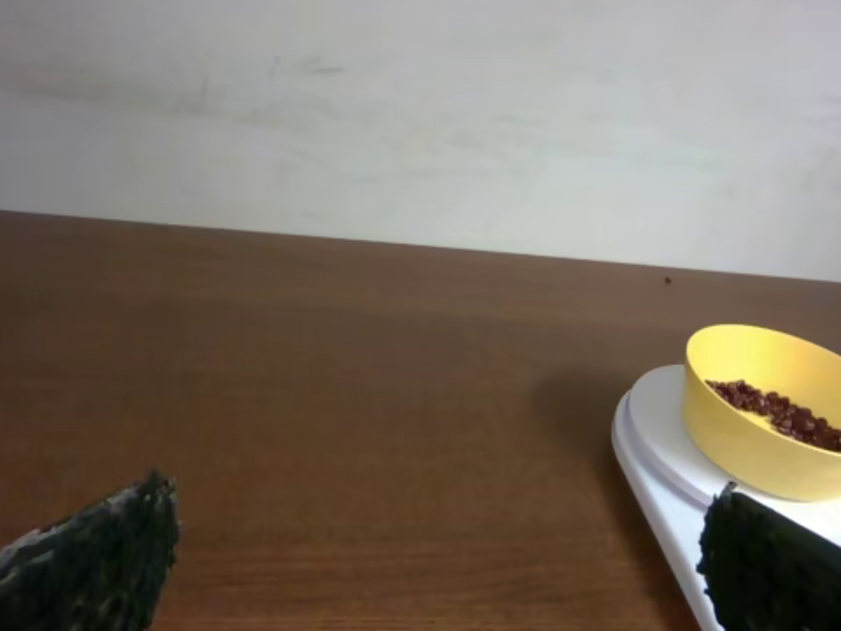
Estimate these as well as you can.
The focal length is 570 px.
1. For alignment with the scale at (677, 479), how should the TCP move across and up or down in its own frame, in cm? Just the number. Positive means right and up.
(+12.7, -14.7)
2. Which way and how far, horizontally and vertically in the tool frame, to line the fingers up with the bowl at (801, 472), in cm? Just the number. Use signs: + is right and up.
(+17.5, -12.0)
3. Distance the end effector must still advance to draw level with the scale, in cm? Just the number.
17.2
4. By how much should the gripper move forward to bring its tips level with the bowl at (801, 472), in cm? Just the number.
14.6
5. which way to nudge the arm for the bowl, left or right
right
